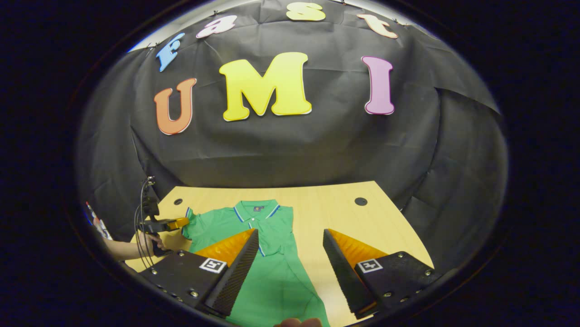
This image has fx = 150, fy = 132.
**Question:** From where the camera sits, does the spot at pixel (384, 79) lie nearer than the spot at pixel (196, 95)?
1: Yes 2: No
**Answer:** 1: Yes

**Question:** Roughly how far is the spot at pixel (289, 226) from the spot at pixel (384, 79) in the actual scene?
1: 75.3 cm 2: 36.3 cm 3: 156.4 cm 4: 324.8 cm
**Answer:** 1: 75.3 cm

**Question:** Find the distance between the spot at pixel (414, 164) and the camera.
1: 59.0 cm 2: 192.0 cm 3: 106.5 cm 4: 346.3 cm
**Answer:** 1: 59.0 cm

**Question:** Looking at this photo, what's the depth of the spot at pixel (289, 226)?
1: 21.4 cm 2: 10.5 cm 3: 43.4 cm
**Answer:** 3: 43.4 cm

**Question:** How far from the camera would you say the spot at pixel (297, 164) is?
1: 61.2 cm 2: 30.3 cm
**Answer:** 1: 61.2 cm

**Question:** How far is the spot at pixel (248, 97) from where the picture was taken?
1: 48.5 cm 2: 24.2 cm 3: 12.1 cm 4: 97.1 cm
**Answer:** 1: 48.5 cm

